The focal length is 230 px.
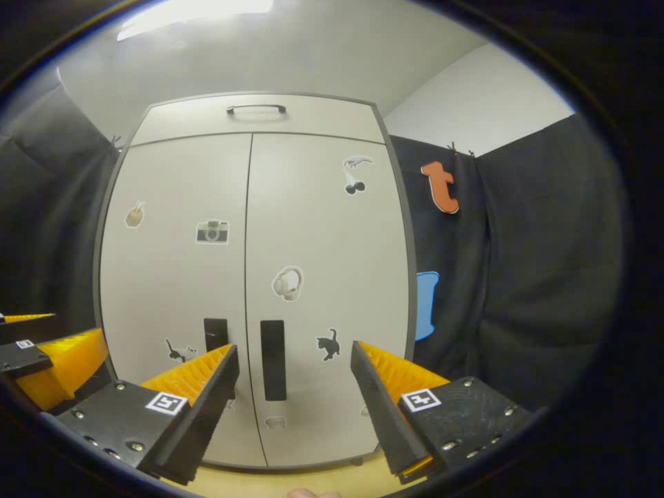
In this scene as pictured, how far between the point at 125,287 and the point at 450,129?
211.4 cm

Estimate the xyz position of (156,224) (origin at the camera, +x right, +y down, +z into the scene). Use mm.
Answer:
(-263, -46, 258)

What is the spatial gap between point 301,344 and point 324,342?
0.034 metres

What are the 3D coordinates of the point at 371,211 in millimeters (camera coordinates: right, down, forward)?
(66, -70, 360)

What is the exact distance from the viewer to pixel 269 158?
1.094 ft

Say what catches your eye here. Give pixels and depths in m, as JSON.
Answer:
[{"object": "cabinet", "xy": [182, 290], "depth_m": 0.255}]

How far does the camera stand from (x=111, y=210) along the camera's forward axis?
0.755 feet

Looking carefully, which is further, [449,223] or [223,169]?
[449,223]

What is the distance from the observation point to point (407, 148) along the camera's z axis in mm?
897

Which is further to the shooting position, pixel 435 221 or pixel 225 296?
pixel 435 221

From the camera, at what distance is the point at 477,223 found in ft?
3.079

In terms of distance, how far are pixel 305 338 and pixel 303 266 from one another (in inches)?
4.72

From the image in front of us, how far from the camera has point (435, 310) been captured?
0.805 m

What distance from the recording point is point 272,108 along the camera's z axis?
1.187ft

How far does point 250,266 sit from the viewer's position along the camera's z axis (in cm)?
29.2

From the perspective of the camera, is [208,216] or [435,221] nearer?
[208,216]

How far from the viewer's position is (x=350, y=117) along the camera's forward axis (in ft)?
1.349

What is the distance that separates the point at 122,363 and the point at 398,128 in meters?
2.758
